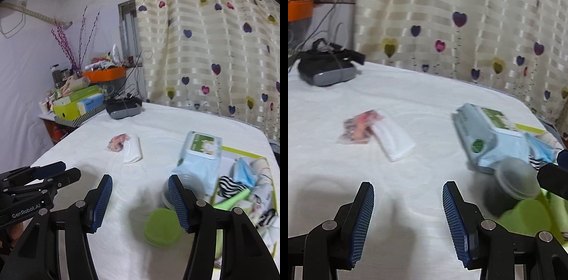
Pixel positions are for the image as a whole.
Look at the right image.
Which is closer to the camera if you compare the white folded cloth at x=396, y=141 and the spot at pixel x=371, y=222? the spot at pixel x=371, y=222
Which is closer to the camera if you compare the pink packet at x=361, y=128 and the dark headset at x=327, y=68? the pink packet
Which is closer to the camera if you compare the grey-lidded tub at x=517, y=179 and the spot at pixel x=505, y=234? the spot at pixel x=505, y=234
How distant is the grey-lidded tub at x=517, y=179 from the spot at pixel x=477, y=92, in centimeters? 40.5 cm
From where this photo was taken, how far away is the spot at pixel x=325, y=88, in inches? 15.6 in
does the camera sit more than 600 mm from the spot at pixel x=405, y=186 no
